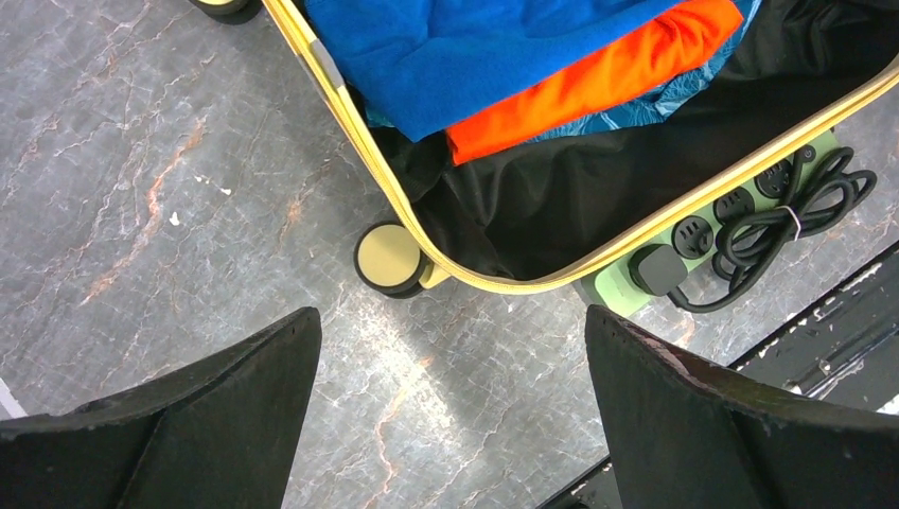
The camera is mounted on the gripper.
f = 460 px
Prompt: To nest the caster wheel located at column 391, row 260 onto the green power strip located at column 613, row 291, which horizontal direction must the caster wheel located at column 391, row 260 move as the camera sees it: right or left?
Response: Right.

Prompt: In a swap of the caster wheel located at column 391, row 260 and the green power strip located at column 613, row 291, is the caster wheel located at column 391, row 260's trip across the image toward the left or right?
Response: Right.

